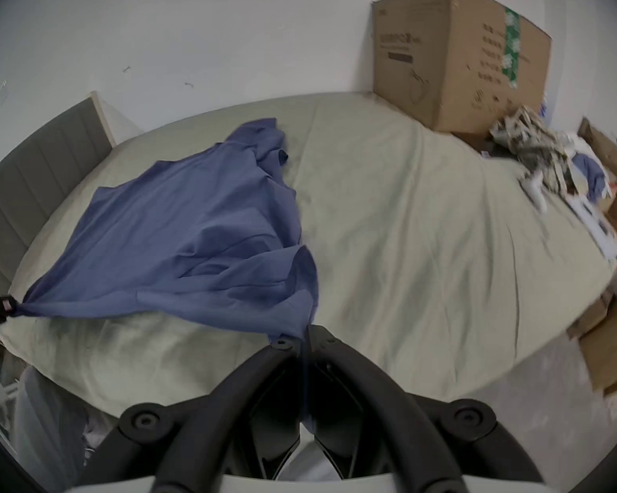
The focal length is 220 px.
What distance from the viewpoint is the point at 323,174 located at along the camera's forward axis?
402 millimetres

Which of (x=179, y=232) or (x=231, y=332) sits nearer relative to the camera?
(x=231, y=332)

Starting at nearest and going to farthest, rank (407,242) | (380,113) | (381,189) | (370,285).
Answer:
(370,285)
(407,242)
(381,189)
(380,113)

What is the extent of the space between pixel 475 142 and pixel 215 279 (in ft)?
2.454

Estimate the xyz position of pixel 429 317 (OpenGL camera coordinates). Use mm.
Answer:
(133, -80, -218)

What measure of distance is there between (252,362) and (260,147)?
17.47 inches

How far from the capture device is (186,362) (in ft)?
0.650

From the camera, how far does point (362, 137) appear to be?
1.671ft

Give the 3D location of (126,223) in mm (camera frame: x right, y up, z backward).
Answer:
(-350, 38, -338)

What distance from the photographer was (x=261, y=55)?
760mm

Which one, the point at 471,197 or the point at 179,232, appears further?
the point at 471,197

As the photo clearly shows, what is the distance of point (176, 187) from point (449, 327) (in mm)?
501

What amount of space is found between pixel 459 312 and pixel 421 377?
8.9cm

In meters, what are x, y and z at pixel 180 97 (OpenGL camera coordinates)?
(-0.639, 0.728, -0.833)

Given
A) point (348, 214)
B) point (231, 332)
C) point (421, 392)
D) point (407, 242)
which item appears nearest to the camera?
point (421, 392)

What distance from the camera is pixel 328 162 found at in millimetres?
429

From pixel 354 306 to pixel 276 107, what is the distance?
814mm

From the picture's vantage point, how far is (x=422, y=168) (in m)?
0.402

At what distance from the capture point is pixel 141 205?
1.209 feet

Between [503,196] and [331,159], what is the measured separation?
1.230 ft

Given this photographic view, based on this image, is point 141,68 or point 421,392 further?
point 141,68

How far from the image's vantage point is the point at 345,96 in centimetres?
82.8

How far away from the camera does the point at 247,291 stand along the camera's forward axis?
0.211 meters
